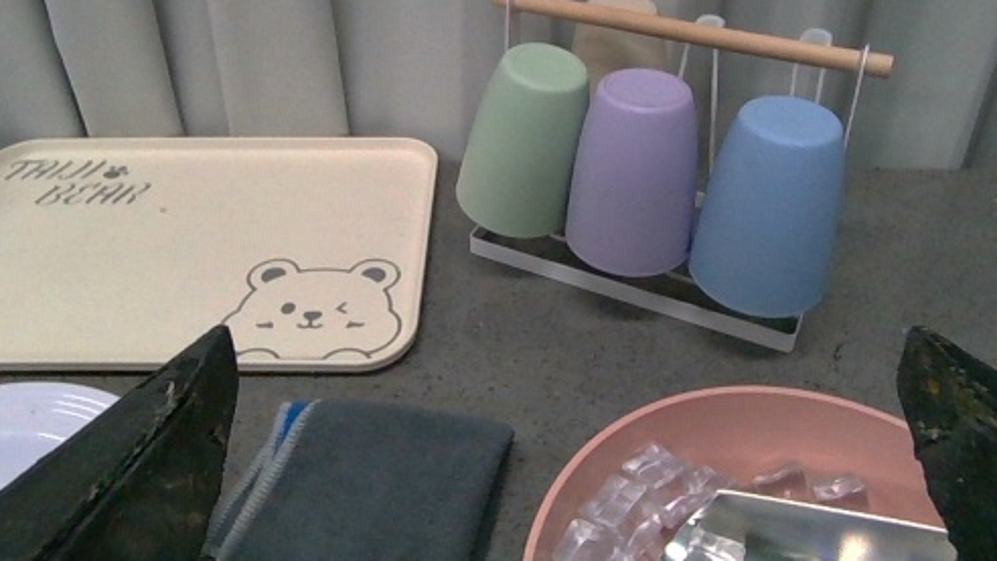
[INFO] camera range to the cup rack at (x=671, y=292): 51.6 cm
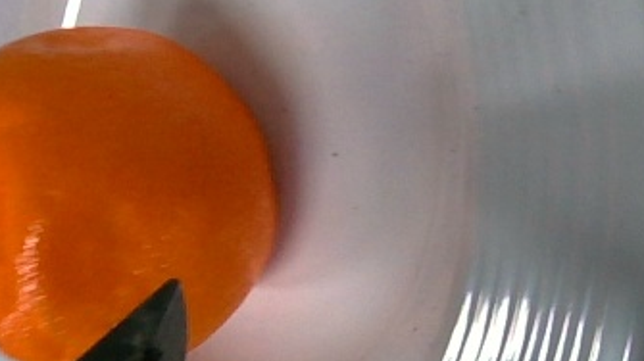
[INFO] camera range to the orange: 13.6 cm
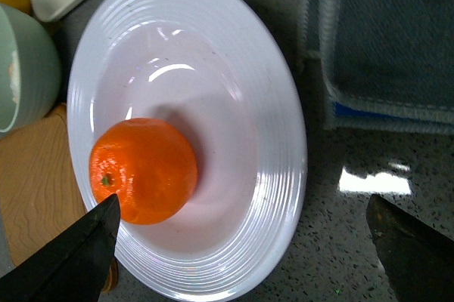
[INFO] camera range to the plate at (x=174, y=50): 21.5 cm
